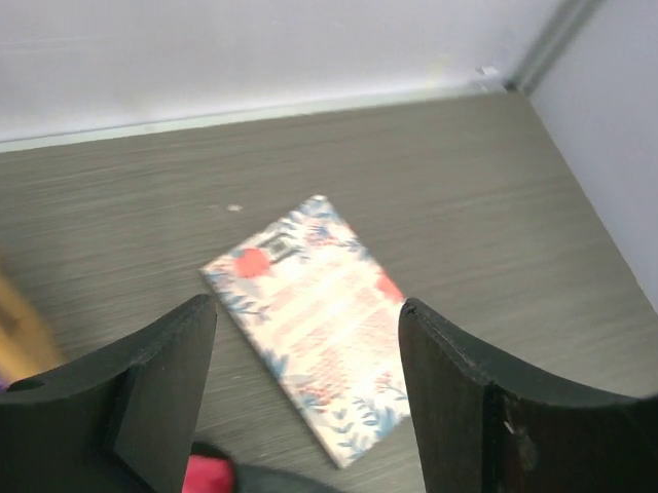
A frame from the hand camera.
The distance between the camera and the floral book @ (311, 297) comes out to 15 inches.
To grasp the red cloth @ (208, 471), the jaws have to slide left.
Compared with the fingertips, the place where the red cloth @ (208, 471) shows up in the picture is lower.
